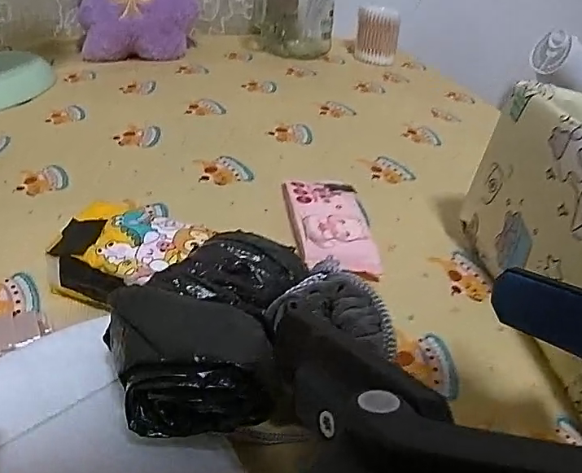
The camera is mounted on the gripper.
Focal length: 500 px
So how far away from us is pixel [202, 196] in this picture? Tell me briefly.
The distance between the lens and pixel [202, 196] is 293 millimetres.

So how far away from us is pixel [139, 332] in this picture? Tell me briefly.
The distance between the lens and pixel [139, 332] is 125 millimetres.

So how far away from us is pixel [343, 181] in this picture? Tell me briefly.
The distance between the lens and pixel [343, 181] is 332 millimetres.

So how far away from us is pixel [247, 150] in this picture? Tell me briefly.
The distance between the lens and pixel [247, 150] is 353 millimetres.

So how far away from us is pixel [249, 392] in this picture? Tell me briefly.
The distance between the lens and pixel [249, 392] is 120 millimetres.

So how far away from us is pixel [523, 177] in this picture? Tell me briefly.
The distance between the lens and pixel [523, 177] is 229 millimetres.

